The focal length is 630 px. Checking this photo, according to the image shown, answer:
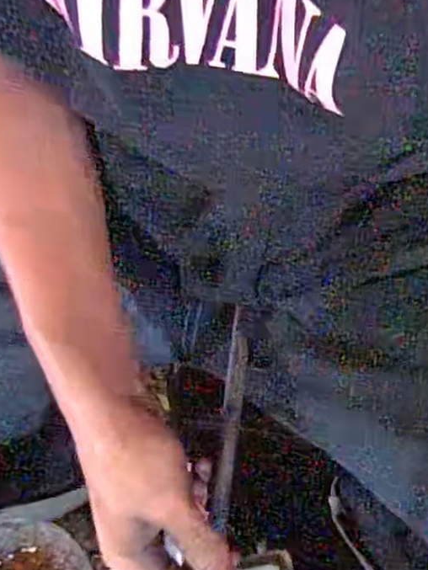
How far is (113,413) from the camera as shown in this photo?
1.084ft

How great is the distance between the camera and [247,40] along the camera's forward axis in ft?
1.02

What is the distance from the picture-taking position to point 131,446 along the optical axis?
0.32 metres

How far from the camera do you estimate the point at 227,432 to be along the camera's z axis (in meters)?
0.39

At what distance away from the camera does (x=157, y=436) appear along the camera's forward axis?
0.33m

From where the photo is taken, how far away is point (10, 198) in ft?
1.27

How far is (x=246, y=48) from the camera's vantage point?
314 millimetres

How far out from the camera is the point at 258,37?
310 mm

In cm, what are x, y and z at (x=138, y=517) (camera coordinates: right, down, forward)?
(-4.0, 12.4, 32.1)

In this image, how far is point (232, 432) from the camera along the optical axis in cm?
38.9
